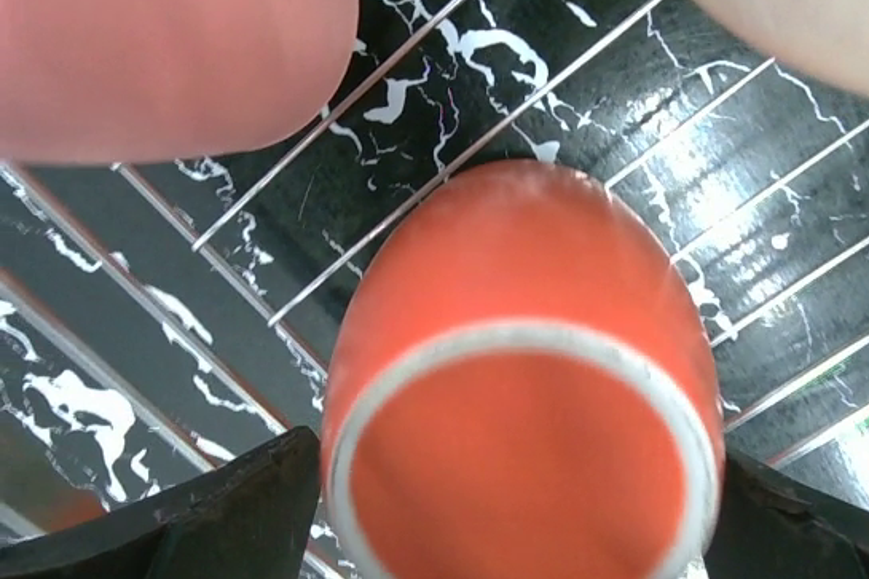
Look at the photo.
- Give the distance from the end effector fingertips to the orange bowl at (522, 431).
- 5.9 centimeters.
